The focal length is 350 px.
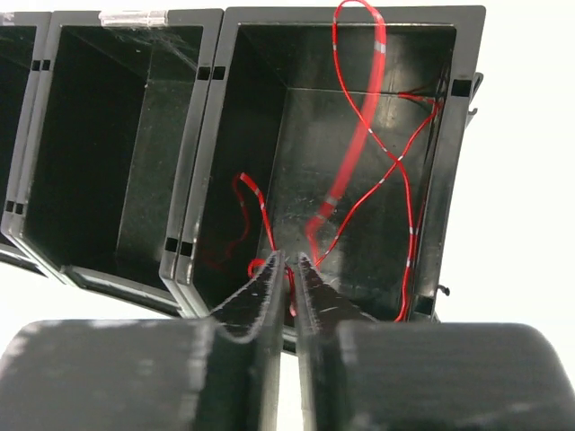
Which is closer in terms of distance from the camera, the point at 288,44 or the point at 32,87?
the point at 288,44

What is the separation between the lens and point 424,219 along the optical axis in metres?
0.143

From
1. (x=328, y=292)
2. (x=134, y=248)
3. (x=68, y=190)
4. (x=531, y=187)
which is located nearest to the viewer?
(x=328, y=292)

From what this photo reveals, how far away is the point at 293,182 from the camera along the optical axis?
0.783 ft

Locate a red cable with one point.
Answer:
(362, 116)

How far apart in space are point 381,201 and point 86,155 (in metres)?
0.203

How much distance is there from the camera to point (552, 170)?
201mm

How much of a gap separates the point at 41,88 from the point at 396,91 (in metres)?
0.218

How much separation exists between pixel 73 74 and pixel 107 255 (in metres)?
0.131

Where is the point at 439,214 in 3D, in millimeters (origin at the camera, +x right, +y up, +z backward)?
(60, 1, -142)

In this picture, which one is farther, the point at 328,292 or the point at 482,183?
the point at 482,183

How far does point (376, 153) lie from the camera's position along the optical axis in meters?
0.224

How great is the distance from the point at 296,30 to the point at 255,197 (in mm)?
99

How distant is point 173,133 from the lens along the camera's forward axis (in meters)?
0.272

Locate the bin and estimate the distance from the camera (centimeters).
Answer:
[202,153], 17.6 centimeters

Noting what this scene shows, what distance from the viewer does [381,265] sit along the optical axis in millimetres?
219

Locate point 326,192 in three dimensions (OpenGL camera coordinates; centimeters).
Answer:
(2.3, 1.7, -23.1)

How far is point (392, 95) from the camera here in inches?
8.78

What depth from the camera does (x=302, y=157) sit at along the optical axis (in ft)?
0.779
